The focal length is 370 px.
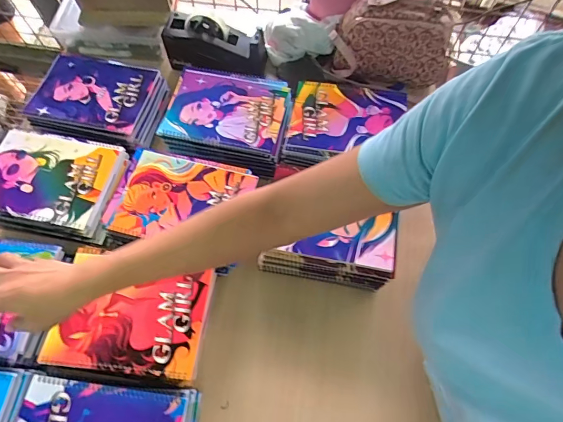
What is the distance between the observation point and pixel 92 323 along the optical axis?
0.501 meters

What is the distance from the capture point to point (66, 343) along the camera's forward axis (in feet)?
1.606

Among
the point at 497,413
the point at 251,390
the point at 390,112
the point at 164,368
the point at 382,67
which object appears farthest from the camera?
the point at 382,67

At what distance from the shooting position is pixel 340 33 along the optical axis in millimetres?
768

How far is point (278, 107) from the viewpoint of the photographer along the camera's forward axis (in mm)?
684

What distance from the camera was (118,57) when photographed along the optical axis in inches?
34.52

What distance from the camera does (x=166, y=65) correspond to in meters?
0.841

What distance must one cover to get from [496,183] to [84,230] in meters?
0.552

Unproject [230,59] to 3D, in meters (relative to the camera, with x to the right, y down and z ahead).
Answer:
(-0.111, -0.328, 0.808)

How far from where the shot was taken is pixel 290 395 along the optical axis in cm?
55.8

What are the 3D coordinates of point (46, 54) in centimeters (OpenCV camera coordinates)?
(-73.5, -48.8, 116.4)

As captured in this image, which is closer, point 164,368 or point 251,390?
point 164,368

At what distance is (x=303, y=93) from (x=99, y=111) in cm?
37.0

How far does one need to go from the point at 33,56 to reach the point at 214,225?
1180 millimetres

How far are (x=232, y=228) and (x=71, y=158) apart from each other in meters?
0.393

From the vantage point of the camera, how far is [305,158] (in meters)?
0.652

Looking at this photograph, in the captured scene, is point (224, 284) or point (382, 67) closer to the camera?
point (224, 284)

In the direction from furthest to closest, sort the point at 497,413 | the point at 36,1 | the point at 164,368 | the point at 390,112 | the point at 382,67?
the point at 36,1 → the point at 382,67 → the point at 390,112 → the point at 164,368 → the point at 497,413

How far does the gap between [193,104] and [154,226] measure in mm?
245

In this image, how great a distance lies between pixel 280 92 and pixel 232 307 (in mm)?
396

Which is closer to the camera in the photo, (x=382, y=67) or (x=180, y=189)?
(x=180, y=189)

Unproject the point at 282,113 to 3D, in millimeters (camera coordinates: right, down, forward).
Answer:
(1, -179, 686)

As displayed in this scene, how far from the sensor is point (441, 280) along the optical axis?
281mm
